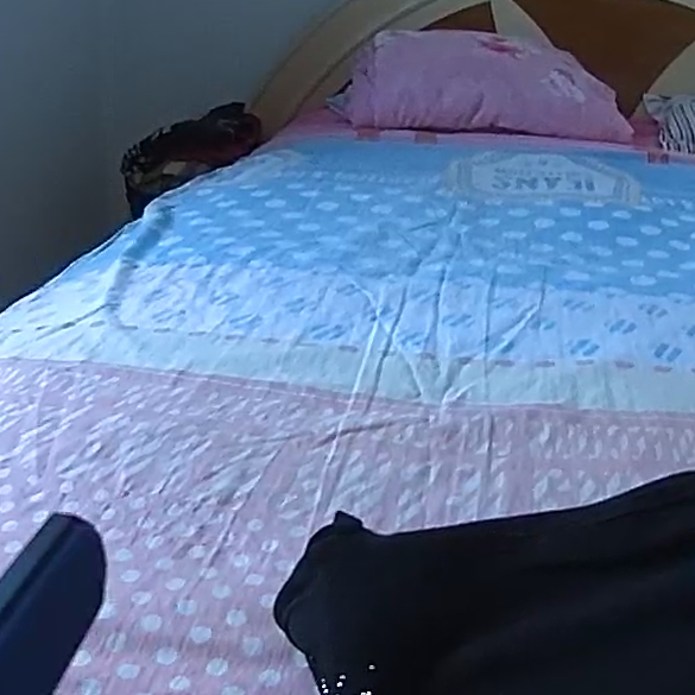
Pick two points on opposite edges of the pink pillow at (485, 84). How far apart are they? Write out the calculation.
Actual span ≈ 60.2 cm
Endpoints: (348, 77), (614, 92)
Apparent span = sqrt((614 - 348)^2 + (92 - 77)^2) = 266 px
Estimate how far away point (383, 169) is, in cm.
120.8
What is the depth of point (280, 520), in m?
0.387
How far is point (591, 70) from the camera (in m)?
1.846
